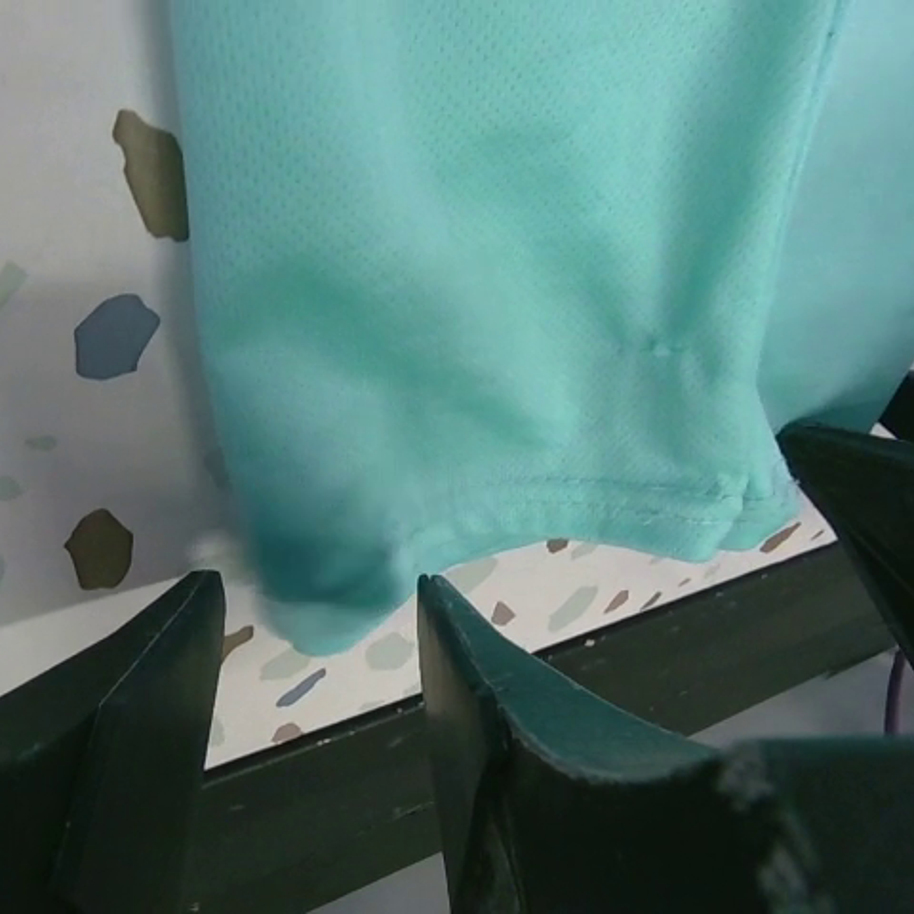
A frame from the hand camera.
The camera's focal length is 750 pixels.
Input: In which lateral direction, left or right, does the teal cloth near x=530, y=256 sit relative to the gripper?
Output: Right.
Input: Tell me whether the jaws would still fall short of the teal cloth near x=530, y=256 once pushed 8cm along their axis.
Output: No.
